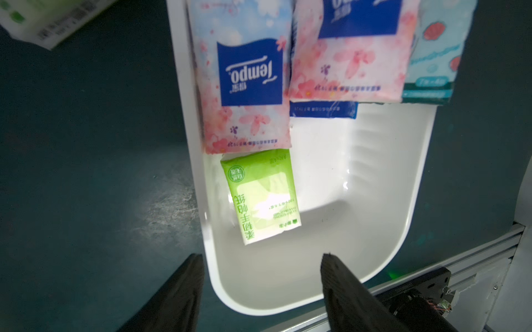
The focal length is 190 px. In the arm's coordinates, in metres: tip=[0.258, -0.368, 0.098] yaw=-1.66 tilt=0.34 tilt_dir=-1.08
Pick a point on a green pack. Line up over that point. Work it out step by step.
Green pack: pixel (260, 195)
Spot straight below the gripper: (245, 214)
Offset right in the picture ≈ 0.012 m
Offset up in the picture ≈ 0.013 m
Picture right, in the arm's axes = (cos(yaw), sin(yaw)) = (cos(-1.66), sin(-1.66)) = (-0.089, -0.996)
Picture up, in the arm's axes = (-sin(yaw), cos(yaw)) = (0.996, -0.089)
Move = offset right × picture right + offset up × picture up = 0.012 × (-0.089, -0.996) + 0.013 × (0.996, -0.089) = (0.012, -0.013) m
Target = tip + move = (0.258, -0.368) + (0.012, -0.013) = (0.270, -0.381) m
Distance to move = √(0.012² + (-0.013)²) = 0.018 m
Lined up before moving (within 0.02 m)? 0.018 < 0.02, so yes
